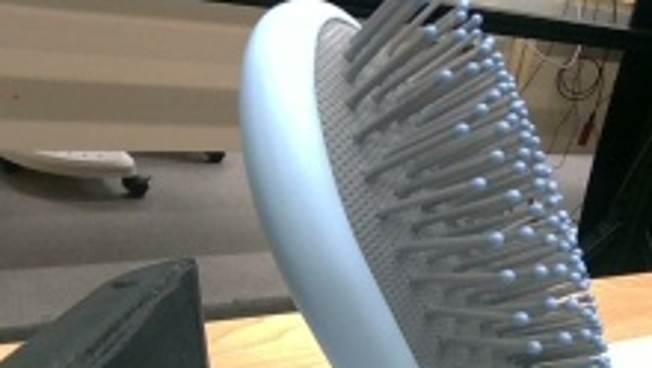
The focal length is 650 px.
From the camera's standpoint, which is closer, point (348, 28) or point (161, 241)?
point (348, 28)

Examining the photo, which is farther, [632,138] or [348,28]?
[632,138]

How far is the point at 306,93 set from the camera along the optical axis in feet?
0.298

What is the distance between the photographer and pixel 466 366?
9.6cm

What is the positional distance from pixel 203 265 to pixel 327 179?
1522 millimetres

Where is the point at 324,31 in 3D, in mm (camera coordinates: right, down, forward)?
(0, -23, 102)

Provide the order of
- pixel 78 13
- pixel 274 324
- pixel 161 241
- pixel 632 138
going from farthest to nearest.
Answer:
pixel 161 241, pixel 632 138, pixel 78 13, pixel 274 324

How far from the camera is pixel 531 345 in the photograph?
0.310ft

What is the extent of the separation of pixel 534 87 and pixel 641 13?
0.339 metres

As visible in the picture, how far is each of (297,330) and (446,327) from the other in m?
0.304

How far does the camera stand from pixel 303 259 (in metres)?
0.089

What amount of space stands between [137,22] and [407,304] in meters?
1.222

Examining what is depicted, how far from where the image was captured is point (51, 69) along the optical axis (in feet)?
4.046

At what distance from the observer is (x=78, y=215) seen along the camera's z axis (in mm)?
1719

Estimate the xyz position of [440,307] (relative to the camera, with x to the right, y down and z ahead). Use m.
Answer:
(0.017, 0.018, 0.094)

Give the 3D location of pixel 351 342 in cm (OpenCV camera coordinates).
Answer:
(0.4, 2.3, 9.2)

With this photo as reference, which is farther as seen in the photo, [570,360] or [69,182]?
[69,182]

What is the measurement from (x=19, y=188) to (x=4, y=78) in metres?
0.669

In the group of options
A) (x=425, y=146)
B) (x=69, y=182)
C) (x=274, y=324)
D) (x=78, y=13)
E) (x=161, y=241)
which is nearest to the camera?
(x=425, y=146)

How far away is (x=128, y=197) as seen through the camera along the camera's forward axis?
1.838 metres

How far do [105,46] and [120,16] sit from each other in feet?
0.196

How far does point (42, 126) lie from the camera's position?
127.7cm

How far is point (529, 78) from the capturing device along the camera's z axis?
1.497 m
